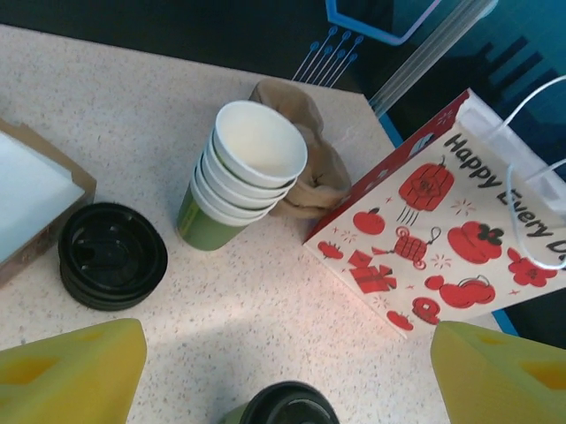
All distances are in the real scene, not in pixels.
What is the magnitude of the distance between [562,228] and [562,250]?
27 mm

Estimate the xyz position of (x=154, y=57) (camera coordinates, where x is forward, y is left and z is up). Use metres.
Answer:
(0.546, 0.205, 0.246)

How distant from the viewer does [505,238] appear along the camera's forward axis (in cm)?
35.6

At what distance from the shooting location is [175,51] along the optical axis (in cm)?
56.3

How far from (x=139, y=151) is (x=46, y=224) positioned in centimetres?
17.5

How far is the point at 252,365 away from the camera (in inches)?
14.74

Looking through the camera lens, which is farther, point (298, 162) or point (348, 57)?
point (348, 57)

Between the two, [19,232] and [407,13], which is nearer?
[19,232]

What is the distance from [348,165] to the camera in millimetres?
663

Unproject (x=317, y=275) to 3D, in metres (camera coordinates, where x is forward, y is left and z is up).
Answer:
(0.486, -0.048, -0.090)

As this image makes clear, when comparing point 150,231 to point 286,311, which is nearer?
point 150,231

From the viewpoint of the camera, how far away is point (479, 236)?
0.37 metres

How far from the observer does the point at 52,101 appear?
1.363 ft

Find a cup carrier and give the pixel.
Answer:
(309, 160)

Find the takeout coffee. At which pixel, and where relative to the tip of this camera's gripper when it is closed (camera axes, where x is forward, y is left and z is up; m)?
[286,405], offset (0.157, -0.002, -0.107)

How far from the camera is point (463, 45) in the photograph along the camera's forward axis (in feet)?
2.38

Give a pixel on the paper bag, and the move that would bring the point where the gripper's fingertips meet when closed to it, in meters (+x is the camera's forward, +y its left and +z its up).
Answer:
(451, 238), offset (0.294, -0.189, 0.003)

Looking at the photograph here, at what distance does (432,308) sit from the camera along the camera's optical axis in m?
0.45

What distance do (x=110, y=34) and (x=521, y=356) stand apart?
59.8cm

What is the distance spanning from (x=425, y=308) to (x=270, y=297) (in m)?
0.21

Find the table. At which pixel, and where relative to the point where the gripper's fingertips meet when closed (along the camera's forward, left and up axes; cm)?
(265, 300), offset (33.1, 2.2, -7.6)
